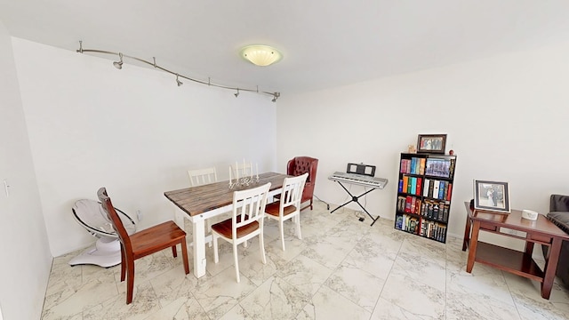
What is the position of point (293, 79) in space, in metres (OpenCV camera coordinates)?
(0.15, -1.33, 3.20)

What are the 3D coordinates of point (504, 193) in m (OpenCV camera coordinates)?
(2.36, 0.36, 2.07)

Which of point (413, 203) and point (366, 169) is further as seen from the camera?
point (366, 169)

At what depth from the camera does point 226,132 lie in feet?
12.3

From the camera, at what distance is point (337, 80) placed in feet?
10.6

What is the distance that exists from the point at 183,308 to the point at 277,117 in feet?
12.7

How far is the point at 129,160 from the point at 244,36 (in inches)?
89.5

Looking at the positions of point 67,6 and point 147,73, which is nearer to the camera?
point 67,6

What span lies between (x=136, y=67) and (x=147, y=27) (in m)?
1.26

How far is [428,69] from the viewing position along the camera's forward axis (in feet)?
8.89

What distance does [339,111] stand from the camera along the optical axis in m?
3.66

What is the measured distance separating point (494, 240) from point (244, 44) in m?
3.85

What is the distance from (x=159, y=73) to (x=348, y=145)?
327cm

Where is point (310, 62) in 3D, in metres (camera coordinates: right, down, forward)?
(0.33, -1.24, 2.46)

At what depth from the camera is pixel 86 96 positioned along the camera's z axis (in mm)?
2283

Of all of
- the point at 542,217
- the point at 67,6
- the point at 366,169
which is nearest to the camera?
the point at 67,6

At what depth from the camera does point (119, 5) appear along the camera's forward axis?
4.58 feet

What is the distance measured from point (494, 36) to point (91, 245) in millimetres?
5003

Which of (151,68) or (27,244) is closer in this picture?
(27,244)

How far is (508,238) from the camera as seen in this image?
2.38 metres

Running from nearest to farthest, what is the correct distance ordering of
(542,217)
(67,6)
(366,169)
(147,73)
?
(67,6) → (542,217) → (147,73) → (366,169)

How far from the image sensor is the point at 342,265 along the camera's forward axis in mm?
2160

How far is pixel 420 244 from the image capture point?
8.34ft
